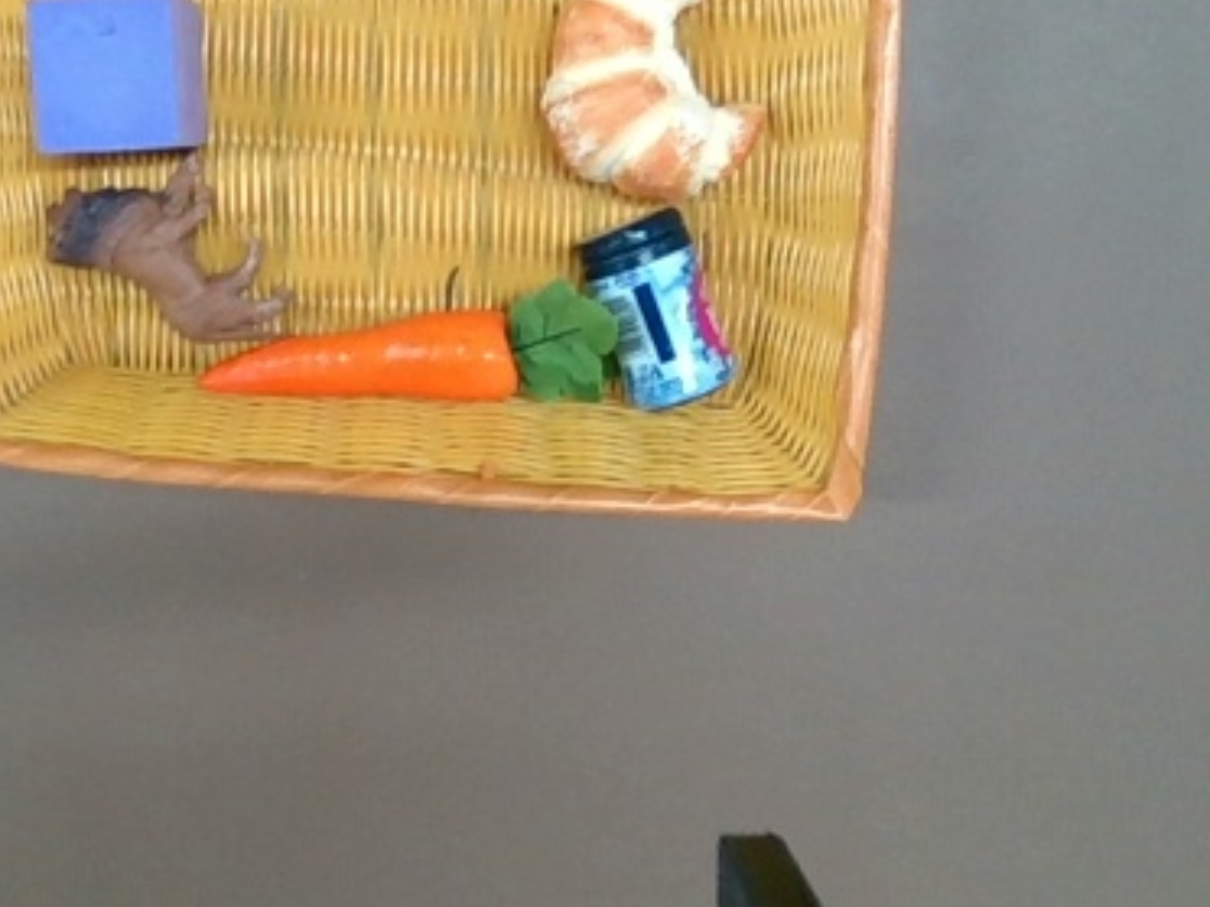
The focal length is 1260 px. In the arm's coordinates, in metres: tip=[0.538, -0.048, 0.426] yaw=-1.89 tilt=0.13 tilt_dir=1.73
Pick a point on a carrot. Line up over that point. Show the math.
Carrot: at (434, 352)
Spot straight below the gripper: (505, 378)
Offset right in the picture: about -0.032 m
Offset up in the picture: about 0.011 m
Picture right, in the arm's axes = (cos(yaw), sin(yaw)) = (cos(-1.89), sin(-1.89)) = (-0.314, -0.949)
Picture up, in the arm's axes = (-sin(yaw), cos(yaw)) = (0.949, -0.314)
Move = offset right * picture right + offset up * picture up = -0.032 * (-0.314, -0.949) + 0.011 * (0.949, -0.314) = (0.020, 0.027) m
Goal = tip + move = (0.538, -0.048) + (0.020, 0.027) = (0.558, -0.021) m
Distance to move = sqrt(0.020^2 + 0.027^2) = 0.034 m
Lined up already (within 0.02 m)? 0.034 >= 0.02, so no
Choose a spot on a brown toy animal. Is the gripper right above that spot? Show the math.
Brown toy animal: at (128, 232)
Spot straight below the gripper: (505, 378)
Offset right in the picture: about -0.166 m
Offset up in the picture: about 0.064 m
Picture right, in the arm's axes = (cos(yaw), sin(yaw)) = (cos(-1.89), sin(-1.89)) = (-0.314, -0.949)
Picture up, in the arm's axes = (-sin(yaw), cos(yaw)) = (0.949, -0.314)
Move = offset right * picture right + offset up * picture up = -0.166 * (-0.314, -0.949) + 0.064 * (0.949, -0.314) = (0.113, 0.137) m
Goal = tip + move = (0.538, -0.048) + (0.113, 0.137) = (0.651, 0.089) m
Distance to move = sqrt(0.113^2 + 0.137^2) = 0.178 m
Lined up (within 0.02 m)? 0.178 >= 0.02, so no
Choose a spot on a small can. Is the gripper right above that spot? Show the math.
Small can: at (642, 271)
Spot straight below the gripper: (505, 378)
Offset right in the picture: about 0.057 m
Offset up in the picture: about 0.047 m
Picture right, in the arm's axes = (cos(yaw), sin(yaw)) = (cos(-1.89), sin(-1.89)) = (-0.314, -0.949)
Picture up, in the arm's axes = (-sin(yaw), cos(yaw)) = (0.949, -0.314)
Move = offset right * picture right + offset up * picture up = 0.057 * (-0.314, -0.949) + 0.047 * (0.949, -0.314) = (0.027, -0.069) m
Goal = tip + move = (0.538, -0.048) + (0.027, -0.069) = (0.565, -0.117) m
Distance to move = sqrt(0.027^2 + (-0.069)^2) = 0.074 m
Lined up (within 0.02 m)? 0.074 >= 0.02, so no
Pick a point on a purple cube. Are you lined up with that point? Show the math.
Purple cube: at (115, 53)
Spot straight below the gripper: (505, 378)
Offset right in the picture: about -0.156 m
Offset up in the picture: about 0.137 m
Picture right, in the arm's axes = (cos(yaw), sin(yaw)) = (cos(-1.89), sin(-1.89)) = (-0.314, -0.949)
Picture up, in the arm's axes = (-sin(yaw), cos(yaw)) = (0.949, -0.314)
Move = offset right * picture right + offset up * picture up = -0.156 * (-0.314, -0.949) + 0.137 * (0.949, -0.314) = (0.179, 0.105) m
Goal = tip + move = (0.538, -0.048) + (0.179, 0.105) = (0.717, 0.057) m
Distance to move = sqrt(0.179^2 + 0.105^2) = 0.208 m
Lined up (within 0.02 m)? 0.208 >= 0.02, so no
